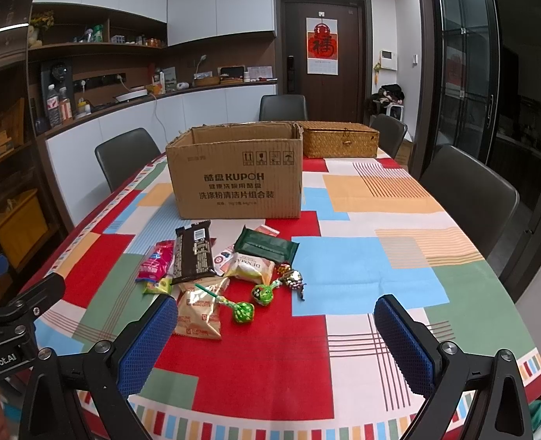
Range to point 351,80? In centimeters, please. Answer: 219.7 centimeters
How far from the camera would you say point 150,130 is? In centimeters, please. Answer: 151.4 centimeters
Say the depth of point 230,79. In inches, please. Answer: 78.8 inches
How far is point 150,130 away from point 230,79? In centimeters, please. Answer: 97.4 centimeters
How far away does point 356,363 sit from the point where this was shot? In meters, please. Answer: 0.204 meters
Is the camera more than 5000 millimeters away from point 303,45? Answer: nope
